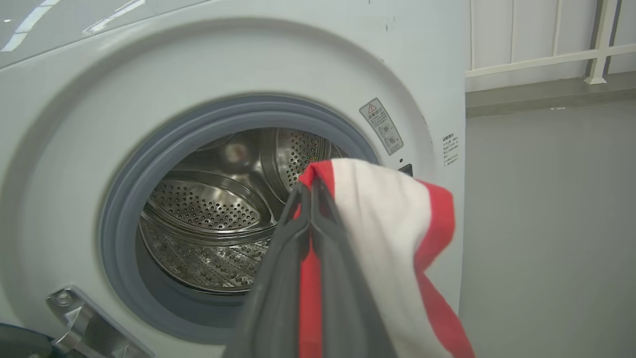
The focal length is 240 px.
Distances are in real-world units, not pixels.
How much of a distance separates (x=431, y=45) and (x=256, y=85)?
0.650 ft

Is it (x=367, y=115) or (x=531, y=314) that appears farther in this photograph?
(x=531, y=314)

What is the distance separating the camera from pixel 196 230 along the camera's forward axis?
66.7 cm

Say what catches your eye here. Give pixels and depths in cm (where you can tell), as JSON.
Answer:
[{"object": "washing machine", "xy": [75, 100], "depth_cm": 18.3}, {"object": "clothes", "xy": [387, 214]}]

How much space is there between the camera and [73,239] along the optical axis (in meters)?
0.223

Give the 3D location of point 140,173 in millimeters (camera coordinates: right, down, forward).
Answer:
(-163, 2, 224)

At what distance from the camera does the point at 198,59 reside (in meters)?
0.207

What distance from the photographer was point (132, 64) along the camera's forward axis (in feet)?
0.622

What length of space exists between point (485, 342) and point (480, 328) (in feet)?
0.104

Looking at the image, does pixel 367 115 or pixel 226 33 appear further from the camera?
pixel 367 115

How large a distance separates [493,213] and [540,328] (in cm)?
39.2

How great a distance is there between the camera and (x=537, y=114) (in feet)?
4.253

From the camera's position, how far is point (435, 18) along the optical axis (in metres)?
0.261

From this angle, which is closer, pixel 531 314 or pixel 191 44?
pixel 191 44

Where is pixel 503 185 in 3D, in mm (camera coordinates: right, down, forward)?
(722, 55, 931)

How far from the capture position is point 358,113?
0.946 ft

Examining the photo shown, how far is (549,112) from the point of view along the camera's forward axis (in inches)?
50.54

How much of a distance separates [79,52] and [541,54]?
230.4cm
